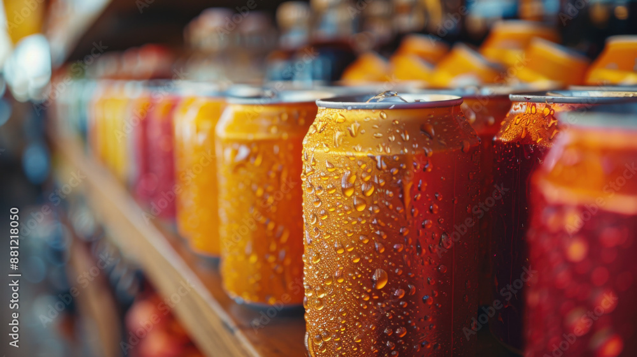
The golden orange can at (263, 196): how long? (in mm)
Around 107 mm, longest side.
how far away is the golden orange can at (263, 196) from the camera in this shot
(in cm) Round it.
Roughly 42 cm.
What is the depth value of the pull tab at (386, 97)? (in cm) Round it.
Depth: 34 cm.
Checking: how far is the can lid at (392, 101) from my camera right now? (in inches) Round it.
About 13 in.
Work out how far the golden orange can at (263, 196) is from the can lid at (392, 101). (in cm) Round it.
I get 11 cm.
